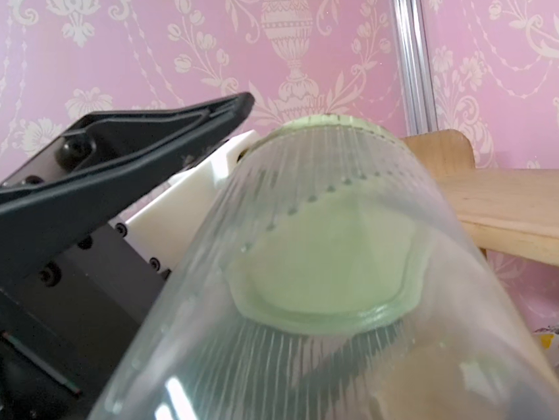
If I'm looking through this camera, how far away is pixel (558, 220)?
~9.7 in
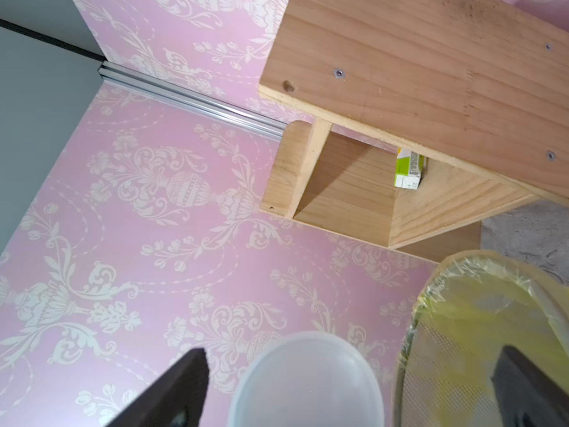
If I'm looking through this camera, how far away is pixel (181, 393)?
~3.6 in
